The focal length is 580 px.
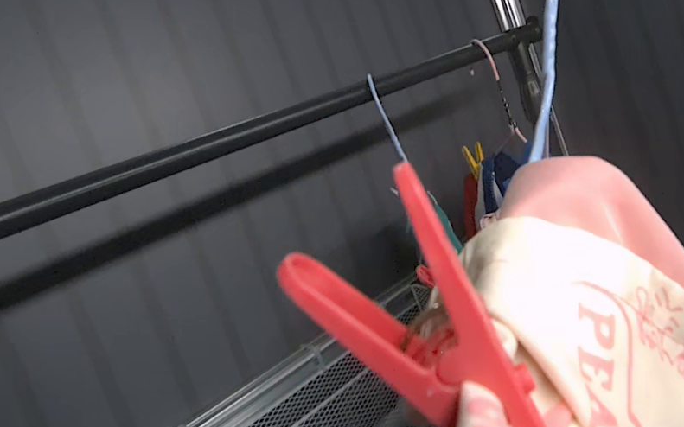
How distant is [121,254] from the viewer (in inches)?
24.99

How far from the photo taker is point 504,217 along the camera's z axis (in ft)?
0.50

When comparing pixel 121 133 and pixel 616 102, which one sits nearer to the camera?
pixel 121 133

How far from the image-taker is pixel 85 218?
2.033ft

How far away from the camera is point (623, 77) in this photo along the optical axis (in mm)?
809

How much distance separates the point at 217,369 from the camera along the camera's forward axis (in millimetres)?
675

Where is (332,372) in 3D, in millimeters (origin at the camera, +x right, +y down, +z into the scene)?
(-1, 166, 705)

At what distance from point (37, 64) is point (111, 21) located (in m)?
0.08

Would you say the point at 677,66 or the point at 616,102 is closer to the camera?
the point at 677,66

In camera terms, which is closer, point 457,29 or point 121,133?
point 121,133

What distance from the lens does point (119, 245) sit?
63.3cm

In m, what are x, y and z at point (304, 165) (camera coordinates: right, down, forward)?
(-0.037, -0.057, 0.738)

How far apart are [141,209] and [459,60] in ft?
1.14

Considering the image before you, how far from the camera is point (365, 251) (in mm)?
774

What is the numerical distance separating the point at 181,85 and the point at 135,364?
264 mm

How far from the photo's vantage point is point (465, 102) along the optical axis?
88.5 centimetres

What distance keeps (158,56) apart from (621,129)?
25.78 inches

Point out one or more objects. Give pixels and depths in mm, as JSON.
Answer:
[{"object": "black metal clothes rail", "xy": [190, 153], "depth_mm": 449}]
